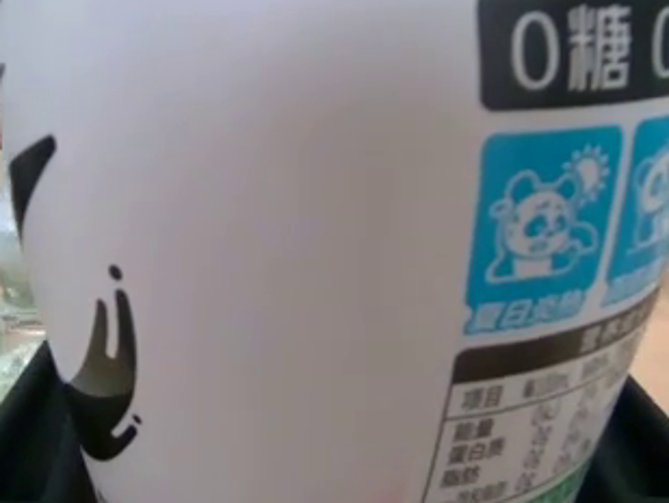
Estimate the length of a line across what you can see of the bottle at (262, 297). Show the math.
Real size: about 6.1 cm
Endpoints: (37, 297), (657, 297)
Size in pixels = 657 - 37 = 620 px
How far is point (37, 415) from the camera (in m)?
0.096
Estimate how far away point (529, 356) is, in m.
0.062
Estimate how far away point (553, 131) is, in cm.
5.3
